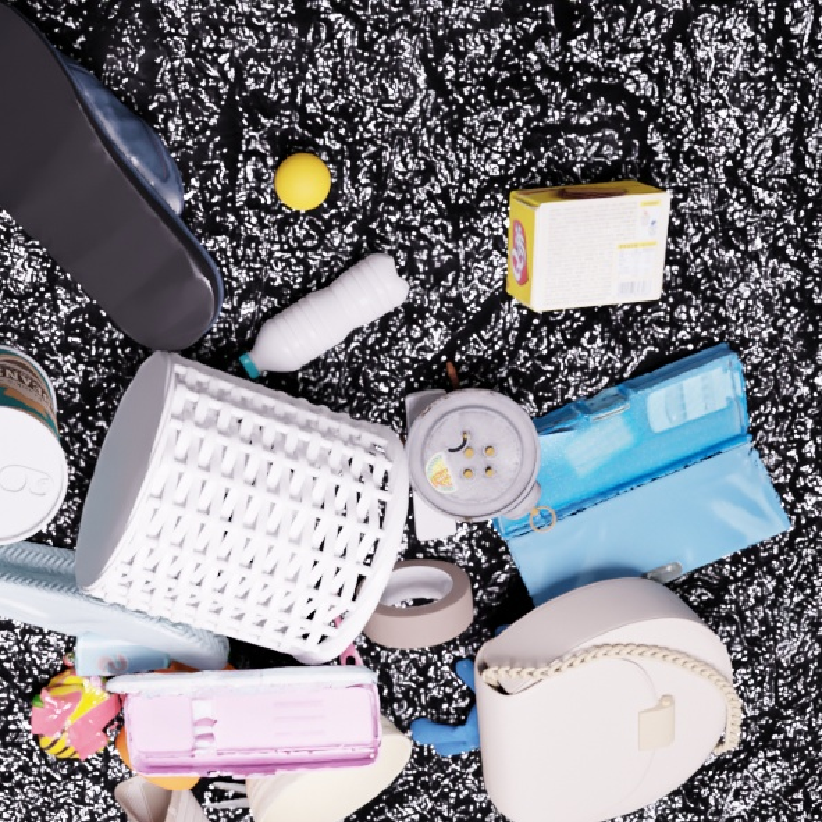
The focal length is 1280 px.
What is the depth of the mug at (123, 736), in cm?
108.0
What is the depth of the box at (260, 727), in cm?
96.6
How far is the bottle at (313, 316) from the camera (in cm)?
96.9
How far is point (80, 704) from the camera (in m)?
1.049
